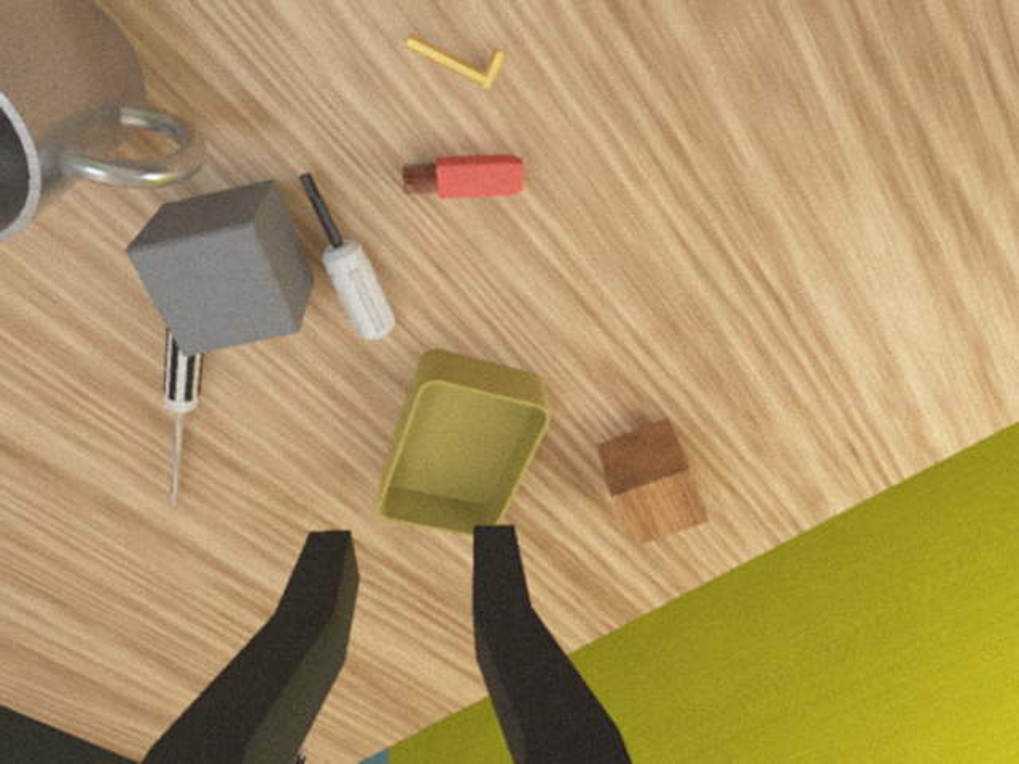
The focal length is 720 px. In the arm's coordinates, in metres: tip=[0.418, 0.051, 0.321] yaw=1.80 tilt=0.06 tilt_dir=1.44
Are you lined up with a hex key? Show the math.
Hex key: at (459, 64)
Spot straight below the gripper: (428, 135)
Error right in the picture ≈ 0.015 m
Error up in the picture ≈ 0.029 m
Picture right, in the arm's axes = (cos(yaw), sin(yaw)) = (cos(1.80), sin(1.80)) = (-0.227, 0.974)
Picture up, in the arm's axes = (-sin(yaw), cos(yaw)) = (-0.974, -0.227)
Move = error right × picture right + error up × picture up = 0.015 × (-0.227, 0.974) + 0.029 × (-0.974, -0.227) = (-0.032, 0.008) m
Goal = tip + move = (0.418, 0.051) + (-0.032, 0.008) = (0.386, 0.059) m
Length of the move = √((-0.032)² + 0.008²) = 0.033 m
Lined up (within 0.02 m)? 0.033 ≥ 0.02, so no
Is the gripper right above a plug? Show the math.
Plug: at (465, 177)
Spot straight below the gripper: (428, 135)
Error right in the picture ≈ 0.015 m
Error up in the picture ≈ -0.016 m
Picture right, in the arm's axes = (cos(yaw), sin(yaw)) = (cos(1.80), sin(1.80)) = (-0.227, 0.974)
Picture up, in the arm's axes = (-sin(yaw), cos(yaw)) = (-0.974, -0.227)
Move = error right × picture right + error up × picture up = 0.015 × (-0.227, 0.974) + (-0.016) × (-0.974, -0.227) = (0.012, 0.018) m
Goal = tip + move = (0.418, 0.051) + (0.012, 0.018) = (0.430, 0.069) m
Length of the move = √(0.012² + 0.018²) = 0.022 m
Lined up (within 0.02 m)? 0.022 ≥ 0.02, so no
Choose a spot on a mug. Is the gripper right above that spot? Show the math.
Mug: at (74, 105)
Spot straight below the gripper: (428, 135)
Error right in the picture ≈ -0.115 m
Error up in the picture ≈ 0.033 m
Picture right, in the arm's axes = (cos(yaw), sin(yaw)) = (cos(1.80), sin(1.80)) = (-0.227, 0.974)
Picture up, in the arm's axes = (-sin(yaw), cos(yaw)) = (-0.974, -0.227)
Move = error right × picture right + error up × picture up = -0.115 × (-0.227, 0.974) + 0.033 × (-0.974, -0.227) = (-0.006, -0.120) m
Goal = tip + move = (0.418, 0.051) + (-0.006, -0.120) = (0.412, -0.069) m
Length of the move = √((-0.006)² + (-0.120)²) = 0.120 m
Lined up (within 0.02 m)? 0.120 ≥ 0.02, so no
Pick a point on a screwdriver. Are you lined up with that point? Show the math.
Screwdriver: at (352, 274)
Spot straight below the gripper: (428, 135)
Error right in the picture ≈ -0.040 m
Error up in the picture ≈ -0.056 m
Picture right, in the arm's axes = (cos(yaw), sin(yaw)) = (cos(1.80), sin(1.80)) = (-0.227, 0.974)
Picture up, in the arm's axes = (-sin(yaw), cos(yaw)) = (-0.974, -0.227)
Move = error right × picture right + error up × picture up = -0.040 × (-0.227, 0.974) + (-0.056) × (-0.974, -0.227) = (0.064, -0.026) m
Goal = tip + move = (0.418, 0.051) + (0.064, -0.026) = (0.482, 0.025) m
Length of the move = √(0.064² + (-0.026)²) = 0.069 m
Lined up (within 0.02 m)? 0.069 ≥ 0.02, so no
